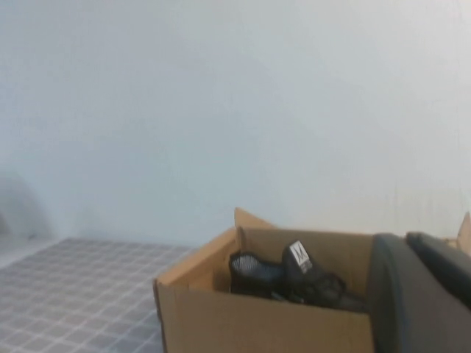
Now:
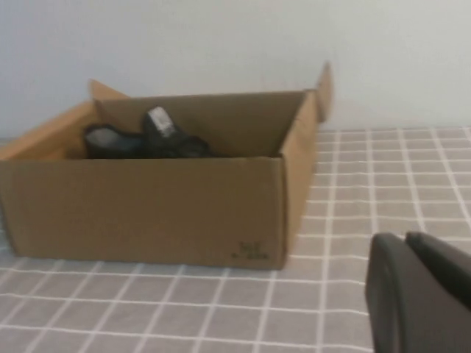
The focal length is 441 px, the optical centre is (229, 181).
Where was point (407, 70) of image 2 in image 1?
out of view
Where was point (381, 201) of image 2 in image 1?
out of view
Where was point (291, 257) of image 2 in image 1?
out of view
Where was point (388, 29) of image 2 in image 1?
out of view
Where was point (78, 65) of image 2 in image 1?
[225, 189]
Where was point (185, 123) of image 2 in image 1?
[320, 257]
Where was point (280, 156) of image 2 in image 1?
hidden
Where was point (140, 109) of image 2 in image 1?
[280, 239]
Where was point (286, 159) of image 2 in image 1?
hidden
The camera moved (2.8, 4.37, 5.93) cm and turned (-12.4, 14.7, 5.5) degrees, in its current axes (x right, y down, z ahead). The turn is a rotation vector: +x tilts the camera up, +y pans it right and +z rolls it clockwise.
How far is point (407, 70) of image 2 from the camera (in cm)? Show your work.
In image 1: out of view, so can't triangulate
Depth by eye ≈ 69.0 cm
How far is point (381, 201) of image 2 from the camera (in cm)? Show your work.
In image 1: out of view, so can't triangulate
Depth by eye ≈ 52.9 cm
